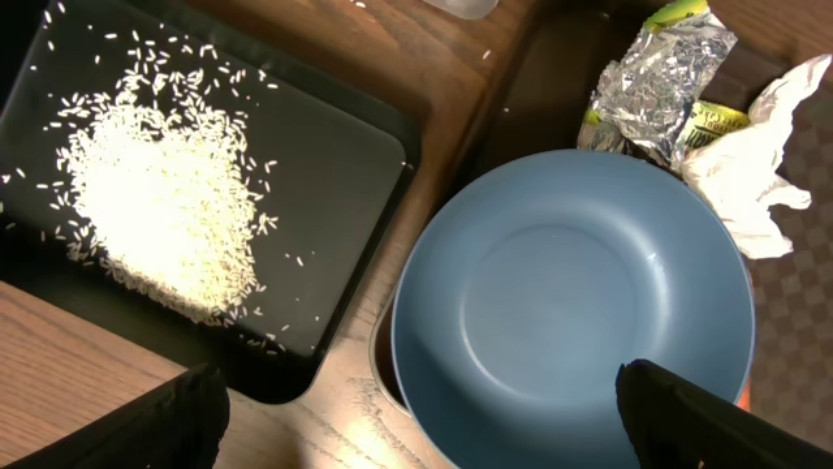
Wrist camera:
- How far away along the pointing direction is the white tissue at [730, 168] from the gripper fingertips?
A: 10 inches
B: 4 inches
C: 7 inches
- C
- Distance, please: fingertips to the round dark blue plate at [574, 275].
A: 27 inches
B: 8 inches
C: 49 inches
D: 15 inches
- B
- How far is the white tissue at [730, 168] displaced sideways from the gripper fingers?
A: left: 7 inches
B: right: 7 inches
- B
